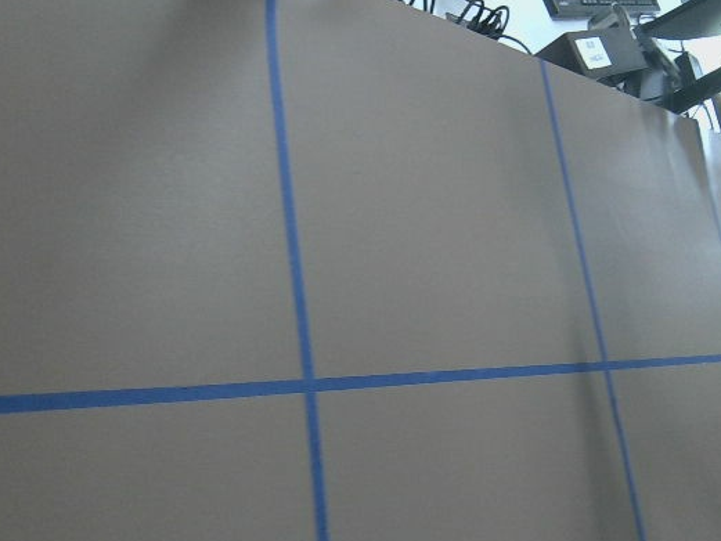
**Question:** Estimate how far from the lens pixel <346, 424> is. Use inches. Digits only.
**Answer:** 19.4

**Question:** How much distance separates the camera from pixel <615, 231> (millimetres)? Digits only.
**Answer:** 811

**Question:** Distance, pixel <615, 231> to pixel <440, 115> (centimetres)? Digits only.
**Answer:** 30.1

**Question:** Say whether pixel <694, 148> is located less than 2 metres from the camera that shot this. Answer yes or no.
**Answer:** Yes

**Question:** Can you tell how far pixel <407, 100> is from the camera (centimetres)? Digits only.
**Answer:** 64.7

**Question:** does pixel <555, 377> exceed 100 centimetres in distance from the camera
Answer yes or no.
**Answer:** No

